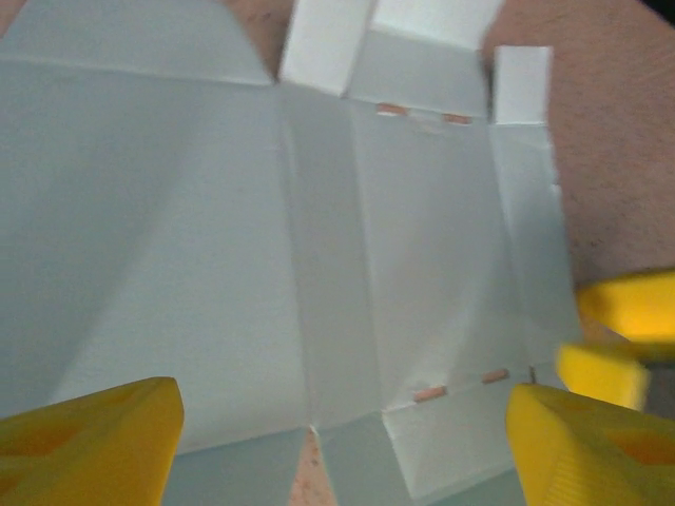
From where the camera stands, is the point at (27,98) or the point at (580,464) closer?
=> the point at (580,464)
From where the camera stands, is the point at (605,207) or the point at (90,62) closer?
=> the point at (90,62)
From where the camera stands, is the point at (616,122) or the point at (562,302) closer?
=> the point at (562,302)
